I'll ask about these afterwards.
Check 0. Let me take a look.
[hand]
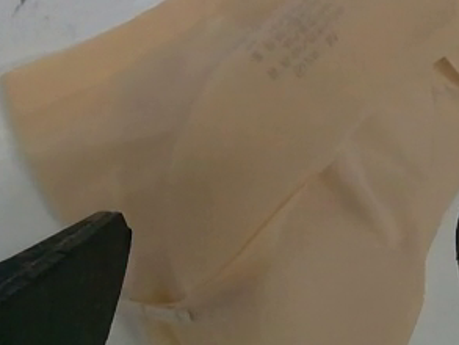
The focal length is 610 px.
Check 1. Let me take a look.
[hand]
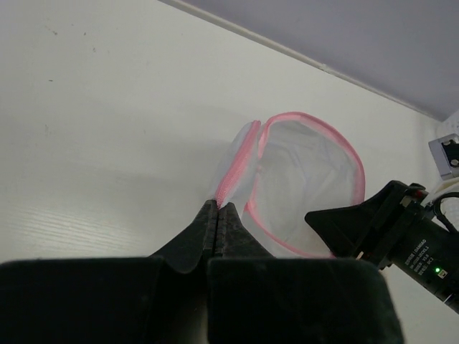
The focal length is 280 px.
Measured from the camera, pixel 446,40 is 49.1 centimeters away.
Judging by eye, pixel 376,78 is 60.4 centimeters from the camera.
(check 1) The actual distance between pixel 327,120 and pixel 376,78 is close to 18.4 centimeters.
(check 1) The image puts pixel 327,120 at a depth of 53.3 centimeters.
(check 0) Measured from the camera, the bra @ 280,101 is 22.6 centimeters away.
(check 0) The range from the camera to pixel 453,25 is 23.5 centimeters.
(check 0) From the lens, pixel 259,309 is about 22.2 centimeters away.
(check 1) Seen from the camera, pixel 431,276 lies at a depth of 23.8 centimeters.
